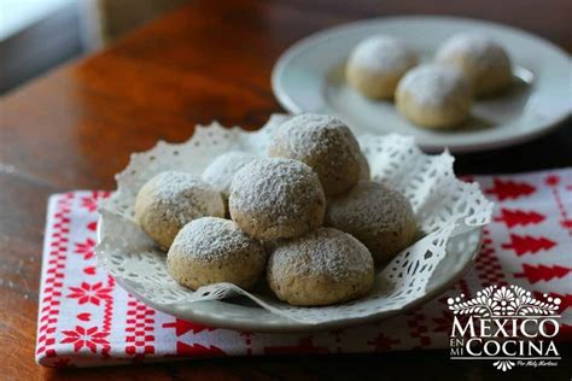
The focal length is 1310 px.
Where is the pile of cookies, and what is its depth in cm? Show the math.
Location: (280, 216)
Edge pixels: (138, 221), (413, 214)
Size in pixels = sqrt((413 - 138)^2 + (221 - 214)^2) = 275 px
Real size ≈ 11.1 cm
Distance from the camera = focal length * real size / size in pixels = 1310 * 11.1 / 275 = 52.9 cm
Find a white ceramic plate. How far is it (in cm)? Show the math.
Location: (279, 323)
Edge pixels: (127, 291), (467, 269)
Size in pixels = sqrt((467 - 127)^2 + (291 - 269)^2) = 341 px
Real size ≈ 13.3 cm
Distance from the camera = focal length * real size / size in pixels = 1310 * 13.3 / 341 = 51.1 cm
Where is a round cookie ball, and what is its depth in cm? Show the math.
Location: (320, 269)
Edge pixels: (267, 273), (373, 265)
Size in pixels = sqrt((373 - 267)^2 + (273 - 265)^2) = 106 px
Real size ≈ 4.2 cm
Distance from the camera = focal length * real size / size in pixels = 1310 * 4.2 / 106 = 51.9 cm
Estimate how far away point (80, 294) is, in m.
0.56
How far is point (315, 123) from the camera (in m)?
0.56
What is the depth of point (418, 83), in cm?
71.1
